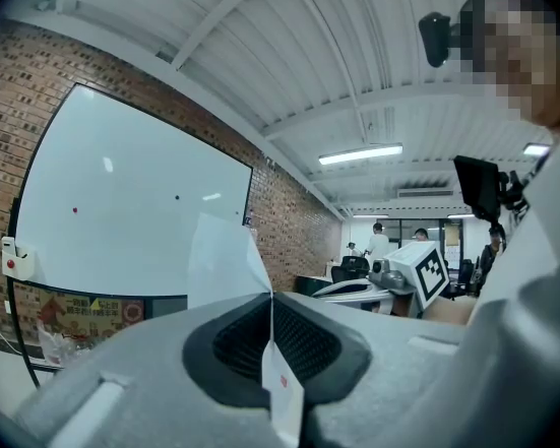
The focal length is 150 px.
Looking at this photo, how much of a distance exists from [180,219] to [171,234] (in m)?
0.084

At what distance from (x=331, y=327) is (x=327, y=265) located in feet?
15.767

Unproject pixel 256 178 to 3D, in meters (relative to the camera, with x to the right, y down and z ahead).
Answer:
(-0.313, -0.619, 2.004)

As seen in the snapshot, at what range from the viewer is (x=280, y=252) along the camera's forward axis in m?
2.474

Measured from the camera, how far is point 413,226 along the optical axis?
184.54 inches

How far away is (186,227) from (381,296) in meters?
0.815

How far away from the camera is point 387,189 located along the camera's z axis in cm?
361.1

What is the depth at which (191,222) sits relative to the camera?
72.9 cm

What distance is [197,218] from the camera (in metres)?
0.756

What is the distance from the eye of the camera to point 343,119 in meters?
1.789

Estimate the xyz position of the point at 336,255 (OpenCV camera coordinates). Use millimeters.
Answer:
(2132, 1181, 5532)

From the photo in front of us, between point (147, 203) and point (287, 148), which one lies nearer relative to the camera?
point (147, 203)

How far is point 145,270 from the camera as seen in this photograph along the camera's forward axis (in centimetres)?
54.1

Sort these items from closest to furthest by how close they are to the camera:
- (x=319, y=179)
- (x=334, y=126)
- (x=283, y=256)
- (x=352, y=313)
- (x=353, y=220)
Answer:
1. (x=352, y=313)
2. (x=334, y=126)
3. (x=283, y=256)
4. (x=319, y=179)
5. (x=353, y=220)

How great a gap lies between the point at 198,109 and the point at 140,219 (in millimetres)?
1368

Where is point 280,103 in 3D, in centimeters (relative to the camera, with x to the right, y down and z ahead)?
(1.4, -155.1, 166.3)

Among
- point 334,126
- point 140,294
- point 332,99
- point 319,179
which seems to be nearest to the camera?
point 140,294

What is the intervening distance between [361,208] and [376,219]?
0.662 m

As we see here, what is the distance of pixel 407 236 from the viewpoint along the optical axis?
479.8 cm

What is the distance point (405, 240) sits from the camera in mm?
4838

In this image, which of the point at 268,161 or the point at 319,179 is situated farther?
the point at 319,179

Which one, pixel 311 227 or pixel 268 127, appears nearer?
pixel 268 127

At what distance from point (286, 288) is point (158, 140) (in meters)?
2.710
